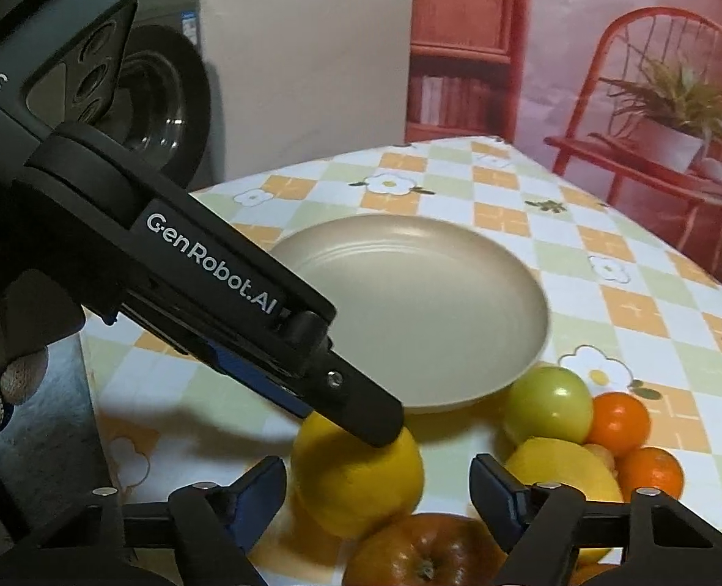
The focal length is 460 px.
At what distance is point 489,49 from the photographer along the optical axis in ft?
2.421

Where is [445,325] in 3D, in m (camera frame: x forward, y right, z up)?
(0.296, 0.056, -0.021)

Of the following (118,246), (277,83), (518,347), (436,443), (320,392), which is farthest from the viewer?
(277,83)

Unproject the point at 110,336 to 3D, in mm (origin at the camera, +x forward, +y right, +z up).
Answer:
(289, -177, -26)

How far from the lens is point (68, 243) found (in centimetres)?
9.8

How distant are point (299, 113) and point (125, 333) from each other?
1.088m

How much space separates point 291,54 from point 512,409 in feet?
3.937

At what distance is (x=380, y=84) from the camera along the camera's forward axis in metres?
1.114

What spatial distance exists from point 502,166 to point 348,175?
8.03 inches

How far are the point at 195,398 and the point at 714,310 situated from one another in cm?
44.4

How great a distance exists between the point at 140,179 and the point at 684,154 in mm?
974

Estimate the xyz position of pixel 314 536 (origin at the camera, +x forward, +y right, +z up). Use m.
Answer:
(0.185, -0.022, -0.109)

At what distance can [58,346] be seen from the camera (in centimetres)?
28.7

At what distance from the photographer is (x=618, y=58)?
668 mm

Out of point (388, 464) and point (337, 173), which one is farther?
point (337, 173)

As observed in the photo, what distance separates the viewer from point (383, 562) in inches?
5.05

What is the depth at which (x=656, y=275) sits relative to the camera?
0.376 m

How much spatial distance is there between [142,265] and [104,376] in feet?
0.713

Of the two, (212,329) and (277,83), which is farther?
(277,83)

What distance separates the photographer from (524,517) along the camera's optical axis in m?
0.089

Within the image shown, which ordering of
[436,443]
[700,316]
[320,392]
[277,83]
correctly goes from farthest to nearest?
[277,83], [700,316], [436,443], [320,392]

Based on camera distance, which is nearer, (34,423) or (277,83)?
(34,423)

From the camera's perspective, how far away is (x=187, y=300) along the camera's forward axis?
9.3 centimetres
